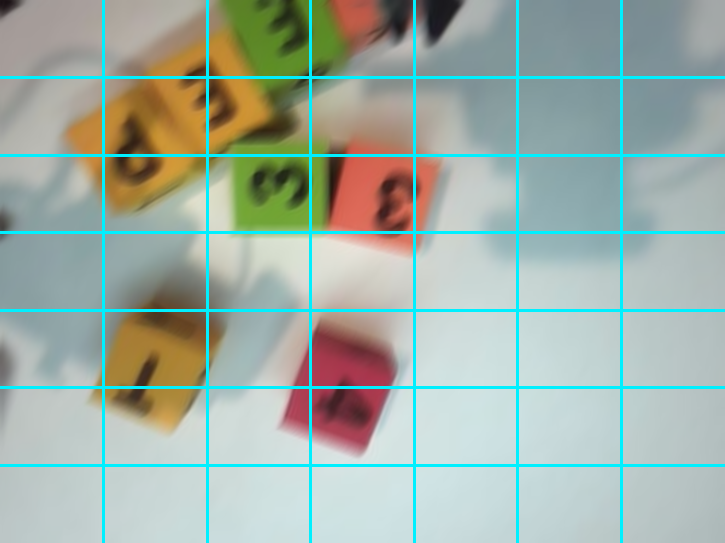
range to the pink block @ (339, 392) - 37.0 cm
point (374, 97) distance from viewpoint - 39.8 cm
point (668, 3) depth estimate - 39.5 cm
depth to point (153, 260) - 40.9 cm
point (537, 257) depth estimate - 41.3 cm
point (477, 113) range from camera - 40.1 cm
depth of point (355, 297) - 41.4 cm
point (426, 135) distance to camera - 40.2 cm
